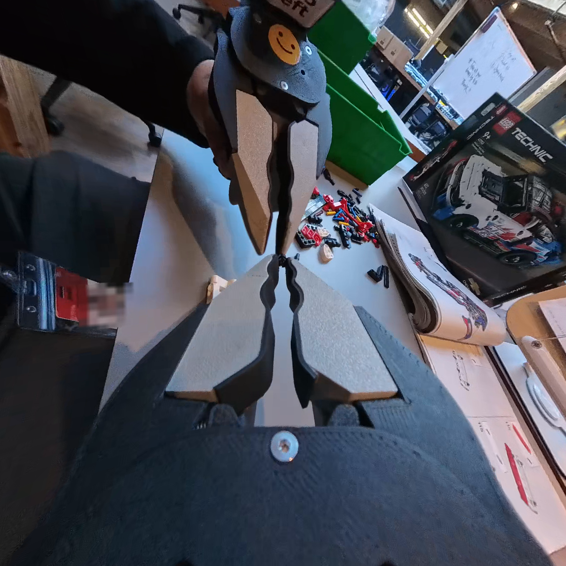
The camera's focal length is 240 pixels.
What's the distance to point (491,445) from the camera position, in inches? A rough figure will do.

12 inches

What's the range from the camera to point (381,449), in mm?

49 millimeters

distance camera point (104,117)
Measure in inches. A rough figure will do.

45 inches

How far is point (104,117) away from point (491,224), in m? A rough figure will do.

1.59 meters

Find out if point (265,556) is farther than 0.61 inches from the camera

yes

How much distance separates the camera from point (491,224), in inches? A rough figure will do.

21 inches

